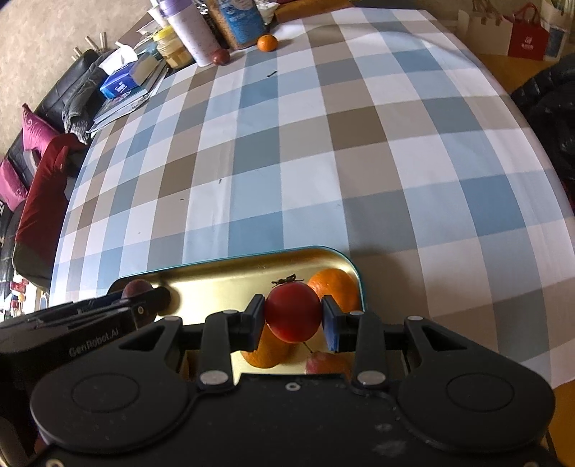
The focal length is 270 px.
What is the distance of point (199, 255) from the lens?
29.6cm

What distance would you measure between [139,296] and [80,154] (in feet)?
2.372

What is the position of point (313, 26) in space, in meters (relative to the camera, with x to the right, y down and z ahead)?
(0.037, -0.410, 0.403)

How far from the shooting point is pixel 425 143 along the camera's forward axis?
10.40 inches

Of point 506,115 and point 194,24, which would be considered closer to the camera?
point 506,115

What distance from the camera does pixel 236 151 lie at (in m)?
0.339

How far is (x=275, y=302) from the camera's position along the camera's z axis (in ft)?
0.428

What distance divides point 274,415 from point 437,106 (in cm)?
35.9

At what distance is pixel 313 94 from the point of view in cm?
34.1

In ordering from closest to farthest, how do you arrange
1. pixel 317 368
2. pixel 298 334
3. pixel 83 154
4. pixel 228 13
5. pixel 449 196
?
pixel 298 334 < pixel 317 368 < pixel 449 196 < pixel 228 13 < pixel 83 154

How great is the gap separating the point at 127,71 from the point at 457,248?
0.768 metres

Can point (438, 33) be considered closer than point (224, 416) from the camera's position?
No

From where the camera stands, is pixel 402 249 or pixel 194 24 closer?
pixel 402 249

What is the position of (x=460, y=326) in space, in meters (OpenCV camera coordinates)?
(0.145, 0.078, 0.193)

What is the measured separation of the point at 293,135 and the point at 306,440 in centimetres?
32.6

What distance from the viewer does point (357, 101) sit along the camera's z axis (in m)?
0.314

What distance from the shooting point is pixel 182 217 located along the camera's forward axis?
1.069ft

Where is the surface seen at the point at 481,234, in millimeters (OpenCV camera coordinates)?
(181, -2, 213)

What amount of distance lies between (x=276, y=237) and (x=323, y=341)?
115 mm

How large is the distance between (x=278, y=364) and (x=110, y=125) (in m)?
0.700

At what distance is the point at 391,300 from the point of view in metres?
0.221

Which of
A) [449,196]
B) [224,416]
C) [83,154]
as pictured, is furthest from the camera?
[83,154]

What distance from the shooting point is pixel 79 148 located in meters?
0.579
